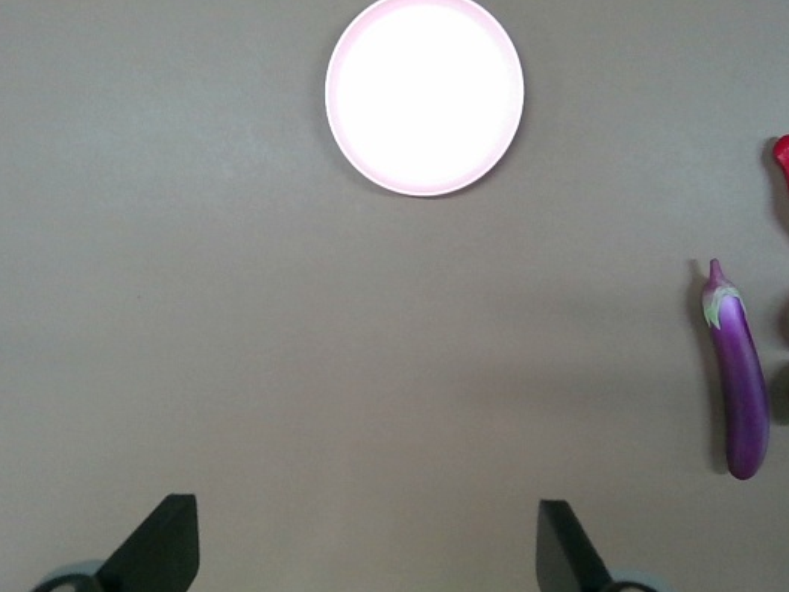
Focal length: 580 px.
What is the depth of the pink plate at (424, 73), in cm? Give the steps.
Physical size ≈ 19.6 cm
Edges: (325, 93), (522, 93)
Size in the image = 522 - 325 = 197 px
Distance from the camera = focal length · physical size / size in the image = 580 · 19.6 / 197 = 57.7 cm
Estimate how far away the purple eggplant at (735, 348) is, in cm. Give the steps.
Physical size ≈ 21.8 cm
Edges: (724, 276), (754, 473)
Size in the image = √((754 - 724)² + (473 - 276)²) = 199 px
Distance from the camera = focal length · physical size / size in the image = 580 · 21.8 / 199 = 63.5 cm
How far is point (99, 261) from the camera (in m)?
0.64
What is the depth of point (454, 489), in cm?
67.0
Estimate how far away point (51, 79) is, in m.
0.60
